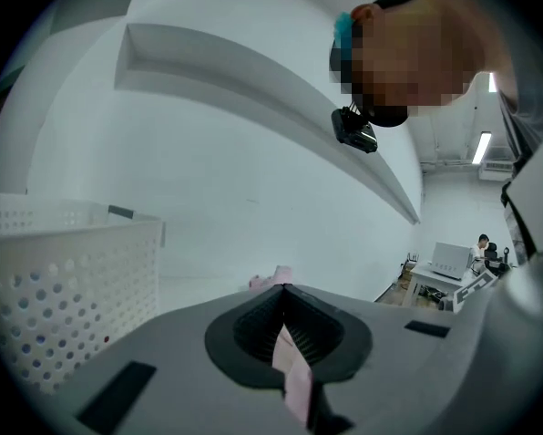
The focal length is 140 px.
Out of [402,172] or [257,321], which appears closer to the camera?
[257,321]

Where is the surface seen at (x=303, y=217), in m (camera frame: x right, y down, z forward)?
(0.141, 0.000, 0.589)

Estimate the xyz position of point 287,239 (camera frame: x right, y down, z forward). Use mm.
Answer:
(65, 90, 557)

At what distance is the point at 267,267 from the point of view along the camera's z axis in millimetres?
523

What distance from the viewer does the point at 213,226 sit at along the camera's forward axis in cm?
41.4

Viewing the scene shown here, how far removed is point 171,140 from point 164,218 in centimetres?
22.4

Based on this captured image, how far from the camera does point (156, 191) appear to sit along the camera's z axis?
324 millimetres

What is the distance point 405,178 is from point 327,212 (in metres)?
1.262

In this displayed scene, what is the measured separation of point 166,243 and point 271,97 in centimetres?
63.8

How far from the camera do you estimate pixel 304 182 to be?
0.572 meters

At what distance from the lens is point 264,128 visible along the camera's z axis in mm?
458

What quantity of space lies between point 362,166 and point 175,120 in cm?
104.2

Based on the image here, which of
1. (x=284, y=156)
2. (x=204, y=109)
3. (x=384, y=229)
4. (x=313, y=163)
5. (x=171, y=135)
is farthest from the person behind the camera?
(x=384, y=229)

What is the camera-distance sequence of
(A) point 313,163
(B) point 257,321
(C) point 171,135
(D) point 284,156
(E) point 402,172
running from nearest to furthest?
(B) point 257,321 < (C) point 171,135 < (D) point 284,156 < (A) point 313,163 < (E) point 402,172

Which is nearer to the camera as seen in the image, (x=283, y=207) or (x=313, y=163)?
(x=283, y=207)

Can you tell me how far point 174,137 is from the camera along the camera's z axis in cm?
32.7

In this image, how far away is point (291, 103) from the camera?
1.528 ft

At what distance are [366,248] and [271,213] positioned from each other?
0.941 meters

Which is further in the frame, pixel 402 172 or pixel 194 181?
pixel 402 172

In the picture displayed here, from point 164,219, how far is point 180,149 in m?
0.207

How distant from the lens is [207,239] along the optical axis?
1.336 ft

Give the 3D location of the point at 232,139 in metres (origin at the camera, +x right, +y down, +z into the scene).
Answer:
(-0.129, -0.253, 0.412)

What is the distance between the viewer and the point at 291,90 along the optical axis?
0.397m
